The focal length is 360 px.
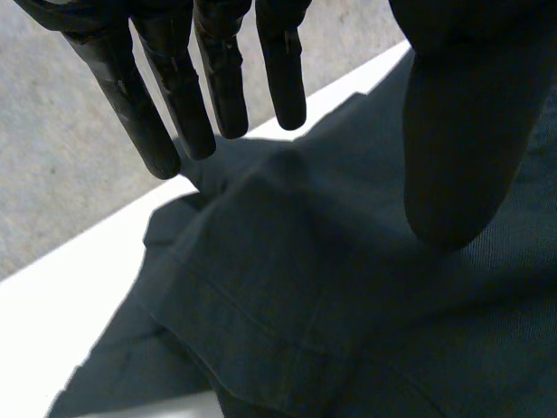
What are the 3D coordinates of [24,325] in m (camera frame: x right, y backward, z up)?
(-0.253, -0.351, -0.116)

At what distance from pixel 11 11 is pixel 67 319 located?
41.5 cm

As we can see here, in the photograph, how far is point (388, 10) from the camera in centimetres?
80.8

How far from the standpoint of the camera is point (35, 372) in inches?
10.81

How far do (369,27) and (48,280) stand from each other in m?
0.775

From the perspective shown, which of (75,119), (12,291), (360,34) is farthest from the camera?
(360,34)

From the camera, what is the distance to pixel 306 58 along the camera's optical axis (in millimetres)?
714

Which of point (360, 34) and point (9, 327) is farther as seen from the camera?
point (360, 34)

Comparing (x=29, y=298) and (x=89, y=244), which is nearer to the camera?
(x=29, y=298)

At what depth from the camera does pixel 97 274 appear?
0.385 metres

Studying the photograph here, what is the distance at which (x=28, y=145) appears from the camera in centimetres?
49.8

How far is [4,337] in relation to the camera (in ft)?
1.135

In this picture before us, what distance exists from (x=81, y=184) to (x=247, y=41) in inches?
14.76

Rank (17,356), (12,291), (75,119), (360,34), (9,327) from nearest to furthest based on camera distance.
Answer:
(17,356)
(9,327)
(12,291)
(75,119)
(360,34)

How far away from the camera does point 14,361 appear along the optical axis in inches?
11.80

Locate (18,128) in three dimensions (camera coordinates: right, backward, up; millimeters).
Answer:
(-359, -489, 112)

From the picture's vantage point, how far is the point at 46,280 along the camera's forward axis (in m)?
0.434

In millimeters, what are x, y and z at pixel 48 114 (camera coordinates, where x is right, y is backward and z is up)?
(-328, -504, 135)

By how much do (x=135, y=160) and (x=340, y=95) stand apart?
36.5cm

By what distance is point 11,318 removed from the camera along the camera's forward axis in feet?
1.239

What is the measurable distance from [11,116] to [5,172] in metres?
0.077

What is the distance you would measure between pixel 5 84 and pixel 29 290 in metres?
0.276
